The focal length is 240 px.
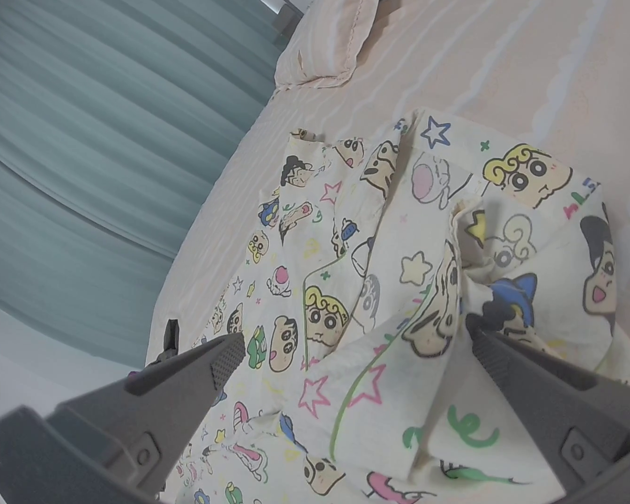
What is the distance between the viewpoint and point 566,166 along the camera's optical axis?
7.8cm

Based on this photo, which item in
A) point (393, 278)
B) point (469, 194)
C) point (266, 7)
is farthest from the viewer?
point (266, 7)

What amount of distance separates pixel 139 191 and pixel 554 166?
1863 millimetres

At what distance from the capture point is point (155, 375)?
0.056m

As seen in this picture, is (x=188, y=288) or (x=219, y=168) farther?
(x=219, y=168)

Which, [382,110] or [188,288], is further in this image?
[188,288]

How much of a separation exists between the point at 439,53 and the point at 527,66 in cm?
12.8

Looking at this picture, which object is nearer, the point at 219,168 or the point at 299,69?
the point at 299,69

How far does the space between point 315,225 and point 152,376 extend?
0.210 m

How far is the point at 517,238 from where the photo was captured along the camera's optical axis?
99mm

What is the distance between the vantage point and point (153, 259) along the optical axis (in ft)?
5.451

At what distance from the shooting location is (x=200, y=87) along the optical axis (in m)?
1.195

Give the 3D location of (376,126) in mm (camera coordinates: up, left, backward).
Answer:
(138, -66, -239)

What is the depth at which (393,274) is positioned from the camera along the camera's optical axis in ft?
0.520

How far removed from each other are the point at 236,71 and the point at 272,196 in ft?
4.544

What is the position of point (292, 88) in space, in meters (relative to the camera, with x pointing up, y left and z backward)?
(0.517, 0.087, -0.676)

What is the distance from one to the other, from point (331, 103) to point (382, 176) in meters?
0.280

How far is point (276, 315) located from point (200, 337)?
0.266 meters

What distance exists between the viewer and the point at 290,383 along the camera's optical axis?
0.660 ft

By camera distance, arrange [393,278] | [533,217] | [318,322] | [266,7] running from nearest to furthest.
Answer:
[533,217], [393,278], [318,322], [266,7]

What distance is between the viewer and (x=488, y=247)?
0.363 feet

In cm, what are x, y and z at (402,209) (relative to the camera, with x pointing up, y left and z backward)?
(3.0, -6.4, -16.9)

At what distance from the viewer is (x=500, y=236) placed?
0.348 feet
